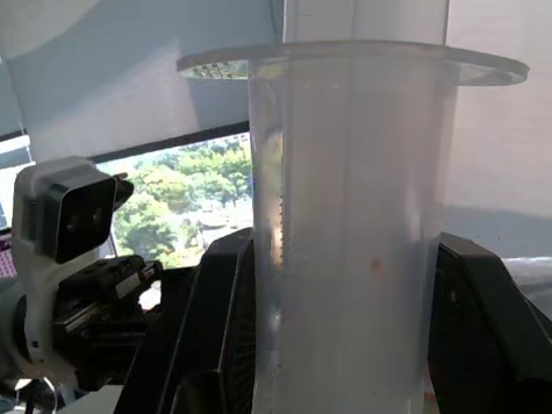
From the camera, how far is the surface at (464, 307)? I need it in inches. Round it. About 3 in.
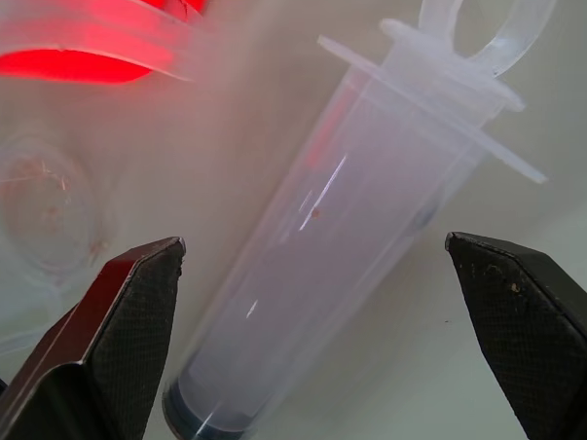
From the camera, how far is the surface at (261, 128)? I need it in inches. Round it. About 5 in.
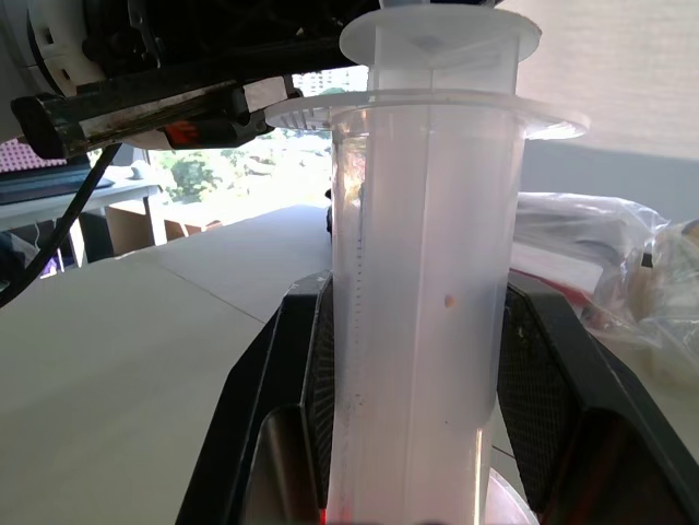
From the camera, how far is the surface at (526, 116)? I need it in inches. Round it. About 3 in.
